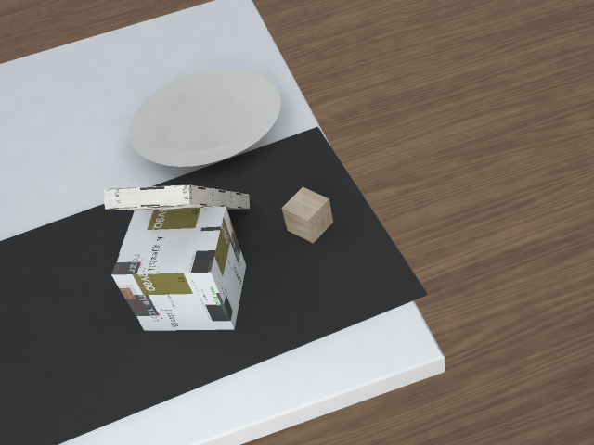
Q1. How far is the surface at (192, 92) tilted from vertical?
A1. 69 degrees

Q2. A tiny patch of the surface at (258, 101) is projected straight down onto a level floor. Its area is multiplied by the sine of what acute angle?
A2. 71 degrees

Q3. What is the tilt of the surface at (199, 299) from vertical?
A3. 0 degrees

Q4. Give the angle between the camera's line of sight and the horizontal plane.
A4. 46 degrees

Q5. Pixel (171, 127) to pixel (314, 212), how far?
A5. 27.3 centimetres

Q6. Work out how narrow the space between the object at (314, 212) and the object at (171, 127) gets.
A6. 11.2 centimetres

